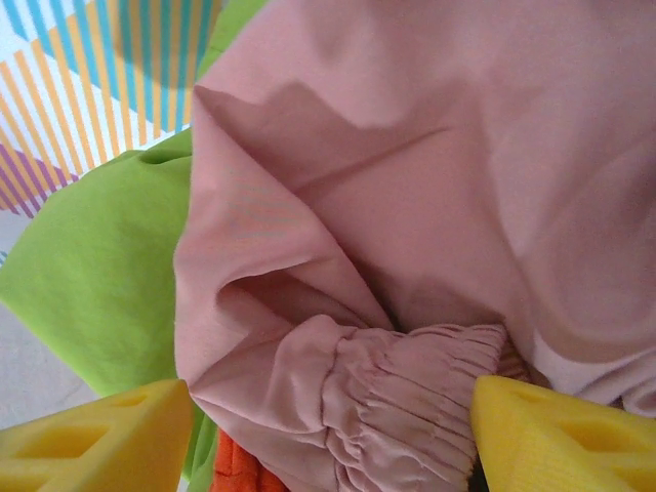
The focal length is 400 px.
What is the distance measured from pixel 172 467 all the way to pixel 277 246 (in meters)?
0.06

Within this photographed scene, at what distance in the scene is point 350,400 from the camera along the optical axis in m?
0.10

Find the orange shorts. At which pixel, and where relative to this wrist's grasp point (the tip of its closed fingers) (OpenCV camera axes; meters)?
(236,474), offset (-0.029, 0.036, 0.032)

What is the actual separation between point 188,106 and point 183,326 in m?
0.17

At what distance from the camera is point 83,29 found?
186 millimetres

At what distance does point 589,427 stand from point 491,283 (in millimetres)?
51

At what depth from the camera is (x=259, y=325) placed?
0.387 ft

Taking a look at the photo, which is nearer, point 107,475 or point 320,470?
point 107,475

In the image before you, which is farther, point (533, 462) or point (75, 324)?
point (75, 324)

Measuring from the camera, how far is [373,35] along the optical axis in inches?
3.97

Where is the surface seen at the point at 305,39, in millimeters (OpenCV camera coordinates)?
(-5, -55, 106)

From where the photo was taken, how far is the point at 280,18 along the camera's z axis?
106 mm

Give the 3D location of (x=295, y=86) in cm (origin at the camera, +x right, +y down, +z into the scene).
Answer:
(-0.8, -4.6, 11.4)

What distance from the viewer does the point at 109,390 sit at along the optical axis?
145mm

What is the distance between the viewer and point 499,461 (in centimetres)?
8.0

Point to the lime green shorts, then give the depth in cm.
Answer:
(103, 277), 14.0 cm

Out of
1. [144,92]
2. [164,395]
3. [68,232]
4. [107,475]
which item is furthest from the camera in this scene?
[144,92]

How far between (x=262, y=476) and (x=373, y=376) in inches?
2.06

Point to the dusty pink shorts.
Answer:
[410, 185]

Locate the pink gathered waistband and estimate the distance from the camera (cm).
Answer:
(420, 400), 10.1 cm

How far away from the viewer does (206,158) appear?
121 mm
